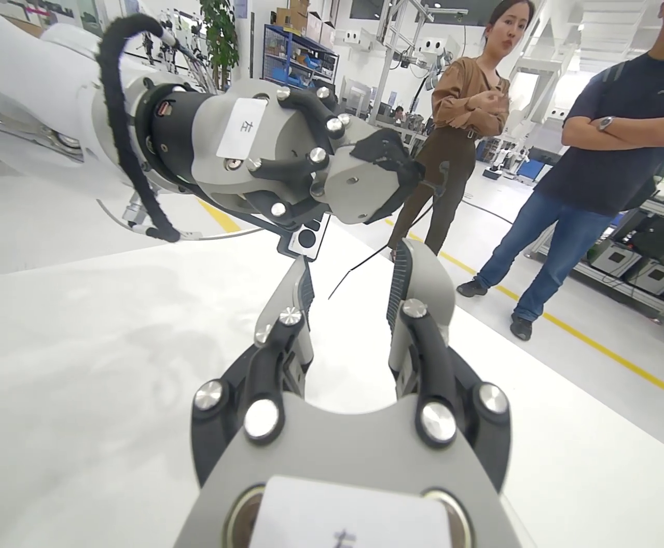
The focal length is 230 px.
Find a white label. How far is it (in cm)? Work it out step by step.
Pixel: (301, 512)
Edges: (259, 512), (445, 512)
Span in pixels = 445 - 259 = 186 px
Physical span ≈ 3.5 cm
Distance = focal length · physical span / span in pixels = 230 · 3.5 / 186 = 4.3 cm
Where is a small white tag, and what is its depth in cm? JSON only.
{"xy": [247, 113], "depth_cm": 12.9}
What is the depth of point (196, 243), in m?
0.398
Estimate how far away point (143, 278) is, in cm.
31.4
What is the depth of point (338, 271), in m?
0.453
